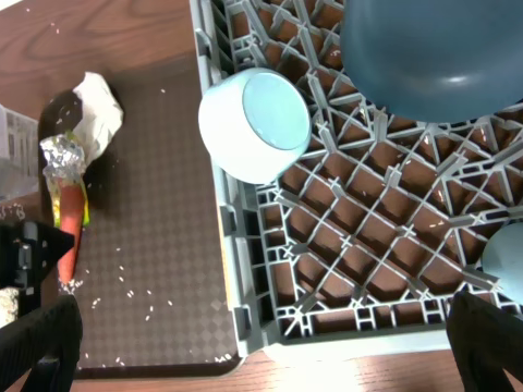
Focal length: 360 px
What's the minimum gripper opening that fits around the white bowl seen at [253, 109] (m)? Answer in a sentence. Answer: The span of the white bowl seen at [253, 109] from edge to edge is 0.111 metres.
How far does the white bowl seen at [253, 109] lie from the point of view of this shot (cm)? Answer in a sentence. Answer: In this image, the depth of the white bowl seen at [253, 109] is roughly 32.6 centimetres.
